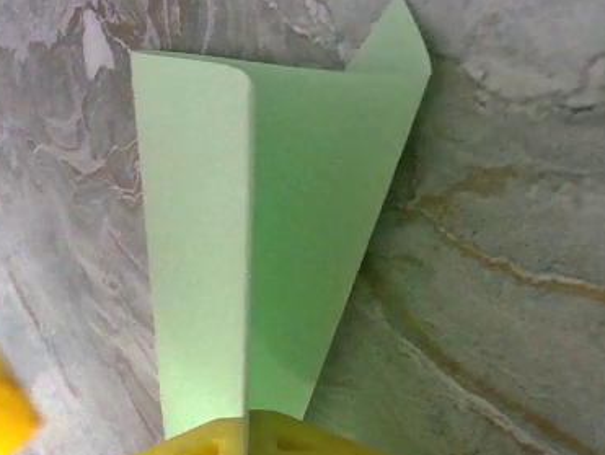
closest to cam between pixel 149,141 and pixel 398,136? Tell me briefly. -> Of pixel 149,141 and pixel 398,136, the camera is closer to pixel 398,136.
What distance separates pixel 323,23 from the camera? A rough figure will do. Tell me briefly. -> Pixel 323,23 appears at a camera distance of 9 centimeters.
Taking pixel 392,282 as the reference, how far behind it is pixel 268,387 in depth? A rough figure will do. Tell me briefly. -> Relative to the camera, pixel 268,387 is deeper than pixel 392,282 by 2 centimeters.
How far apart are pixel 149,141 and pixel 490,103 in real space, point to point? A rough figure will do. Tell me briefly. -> The estimated distance from pixel 490,103 to pixel 149,141 is 8 centimeters.
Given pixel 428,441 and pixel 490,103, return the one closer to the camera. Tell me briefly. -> Of the two, pixel 428,441 and pixel 490,103, the one nearest the camera is pixel 490,103.
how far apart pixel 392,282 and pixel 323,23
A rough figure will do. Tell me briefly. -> The distance of pixel 392,282 from pixel 323,23 is about 4 centimeters.
